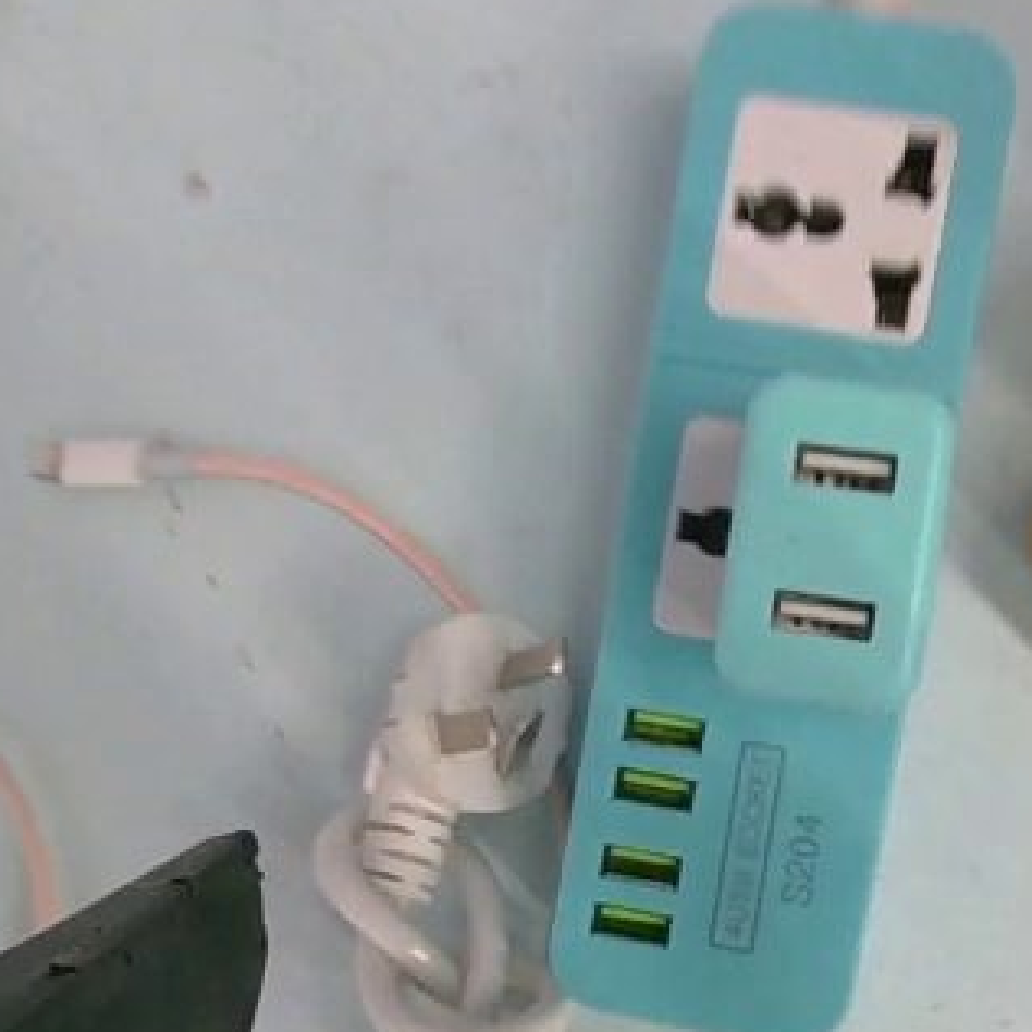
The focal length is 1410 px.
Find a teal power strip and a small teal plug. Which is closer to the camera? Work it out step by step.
Teal power strip: pixel (854, 102), depth: about 21.1 cm
Small teal plug: pixel (844, 478), depth: about 17.0 cm
Comparison: 17.0 < 21.1
Answer: small teal plug
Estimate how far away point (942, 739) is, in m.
0.245
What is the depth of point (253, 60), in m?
0.249
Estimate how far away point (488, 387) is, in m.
0.249
